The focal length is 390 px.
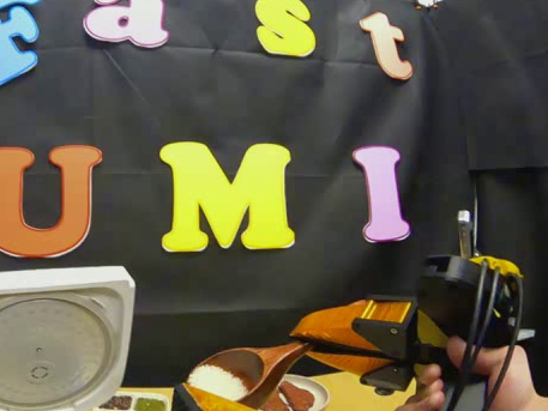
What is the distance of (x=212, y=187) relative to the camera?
3.060ft

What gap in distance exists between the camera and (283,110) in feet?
3.277

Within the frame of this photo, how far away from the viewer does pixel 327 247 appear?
1.008 meters

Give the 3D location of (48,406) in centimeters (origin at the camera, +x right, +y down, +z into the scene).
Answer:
(-25.9, 30.2, 36.6)

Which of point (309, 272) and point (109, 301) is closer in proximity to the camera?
point (109, 301)

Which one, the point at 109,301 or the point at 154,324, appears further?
the point at 154,324

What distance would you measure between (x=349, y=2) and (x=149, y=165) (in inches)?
35.12

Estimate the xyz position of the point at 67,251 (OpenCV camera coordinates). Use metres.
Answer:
(-0.466, 0.120, 0.776)

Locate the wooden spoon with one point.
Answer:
(244, 374)

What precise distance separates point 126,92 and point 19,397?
794 millimetres

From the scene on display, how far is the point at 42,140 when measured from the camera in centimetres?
76.0

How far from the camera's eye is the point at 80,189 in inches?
31.39

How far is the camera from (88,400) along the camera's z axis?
405 millimetres

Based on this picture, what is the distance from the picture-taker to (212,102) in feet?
3.078

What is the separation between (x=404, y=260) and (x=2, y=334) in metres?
1.004

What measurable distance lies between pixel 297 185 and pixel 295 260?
214 mm

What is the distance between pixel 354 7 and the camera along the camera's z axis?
1.080 m

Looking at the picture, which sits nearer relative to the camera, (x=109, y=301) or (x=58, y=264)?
(x=109, y=301)
